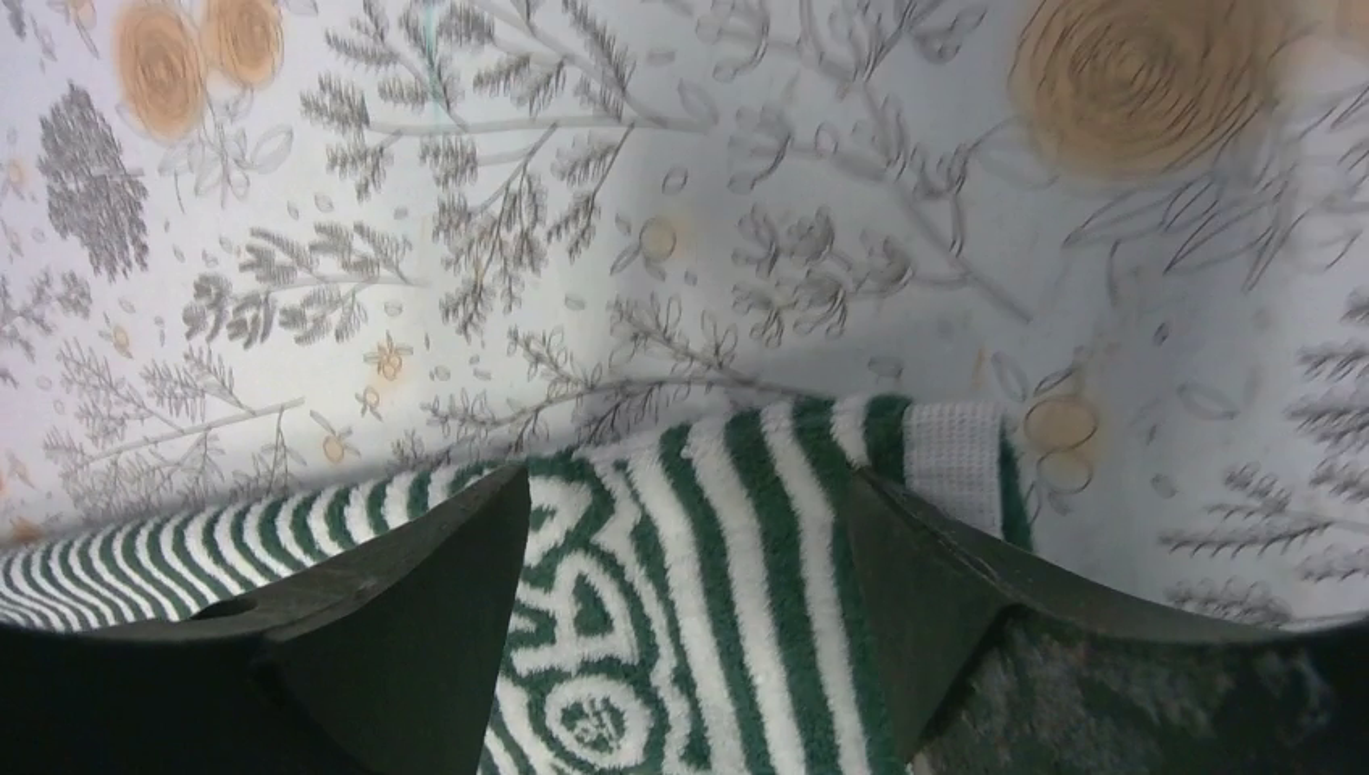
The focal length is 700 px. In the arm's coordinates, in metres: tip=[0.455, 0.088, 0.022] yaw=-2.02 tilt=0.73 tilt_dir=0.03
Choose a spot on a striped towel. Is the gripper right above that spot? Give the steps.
Striped towel: at (686, 669)
Going straight down, the gripper lands at: (709, 458)
Offset right in the image: about -0.006 m
Offset up in the image: about -0.057 m
Image right, in the arm's axes = (cos(yaw), sin(yaw)) = (cos(-2.02), sin(-2.02)) = (-0.434, -0.901)
Image up, in the arm's axes = (-sin(yaw), cos(yaw)) = (0.901, -0.434)
Move = offset right * image right + offset up * image up = -0.006 * (-0.434, -0.901) + (-0.057) * (0.901, -0.434) = (-0.049, 0.030) m
Target = tip + move = (0.455, 0.088) + (-0.049, 0.030) = (0.406, 0.118) m
Length of the move = sqrt((-0.049)^2 + 0.030^2) = 0.057 m
Lined up (within 0.02 m)? 0.057 >= 0.02, so no
